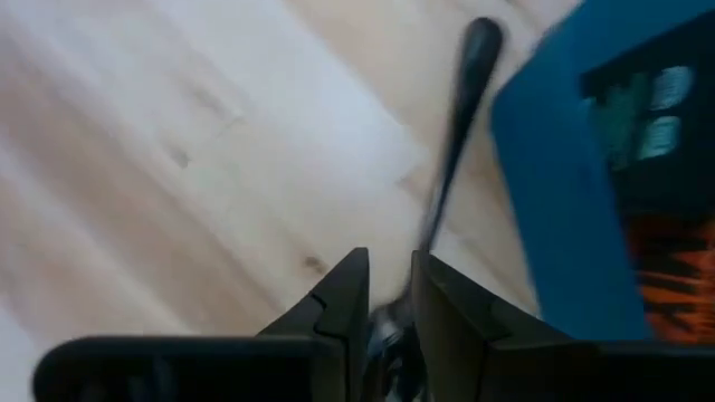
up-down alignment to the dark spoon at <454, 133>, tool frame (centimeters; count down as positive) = -2.7
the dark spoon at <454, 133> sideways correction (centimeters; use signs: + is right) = 3.4
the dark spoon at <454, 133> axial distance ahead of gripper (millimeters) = 73
